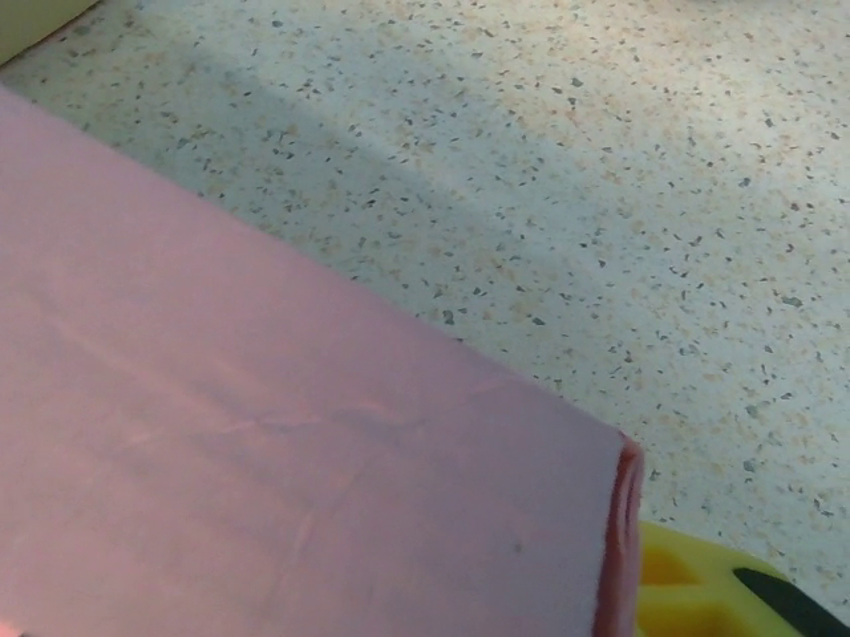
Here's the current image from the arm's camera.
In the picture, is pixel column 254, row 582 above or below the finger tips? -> Below
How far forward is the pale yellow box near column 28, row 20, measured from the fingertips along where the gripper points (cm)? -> 11.4 centimeters
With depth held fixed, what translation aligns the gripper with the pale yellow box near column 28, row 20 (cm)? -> Left 12.4 centimeters and up 8.6 centimeters
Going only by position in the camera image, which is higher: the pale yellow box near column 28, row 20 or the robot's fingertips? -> The pale yellow box near column 28, row 20
